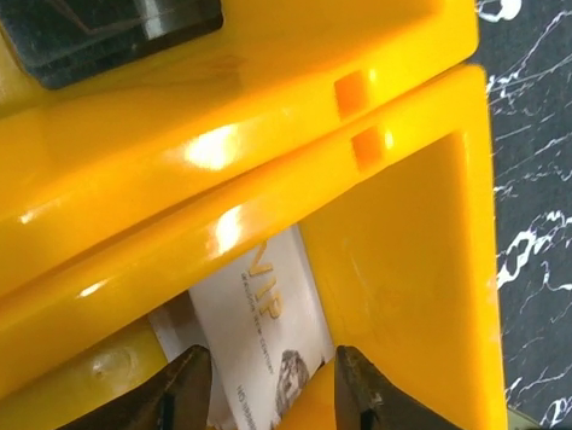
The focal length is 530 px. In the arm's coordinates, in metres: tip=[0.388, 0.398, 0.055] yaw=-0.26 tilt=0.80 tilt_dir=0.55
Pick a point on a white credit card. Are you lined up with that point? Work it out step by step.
White credit card: pixel (255, 300)
Spot straight below the gripper: (238, 336)
Error right in the picture ≈ 0.009 m
Error up in the picture ≈ 0.009 m
Picture right, in the arm's axes = (cos(yaw), sin(yaw)) = (cos(-0.26), sin(-0.26)) = (0.966, -0.257)
Picture up, in the arm's axes = (-sin(yaw), cos(yaw)) = (0.257, 0.966)
Move = error right × picture right + error up × picture up = 0.009 × (0.966, -0.257) + 0.009 × (0.257, 0.966) = (0.011, 0.006) m
New position = tip + move = (0.388, 0.398) + (0.011, 0.006) = (0.399, 0.404) m
Distance to move = √(0.011² + 0.006²) = 0.013 m
Lined up (within 0.02 m)? 0.013 < 0.02, so yes
